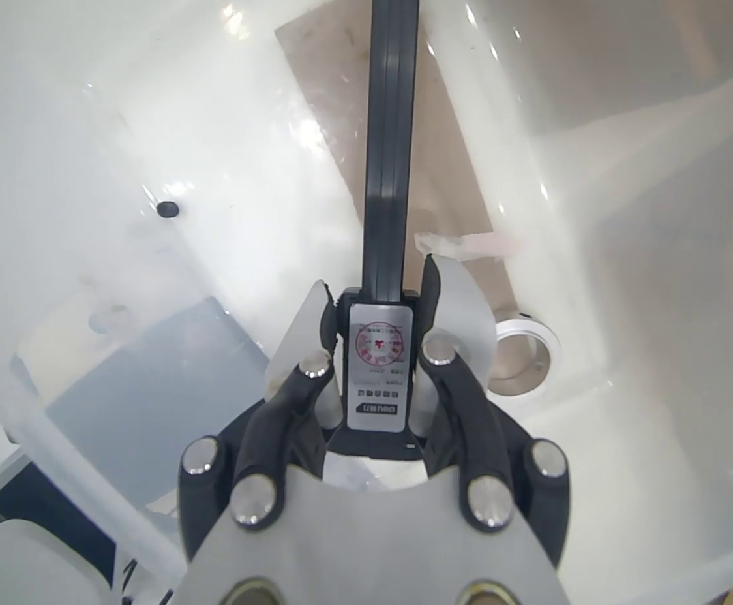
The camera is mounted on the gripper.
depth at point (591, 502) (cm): 20.6
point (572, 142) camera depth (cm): 13.2
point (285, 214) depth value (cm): 14.9
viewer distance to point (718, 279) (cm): 14.9
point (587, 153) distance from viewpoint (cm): 13.4
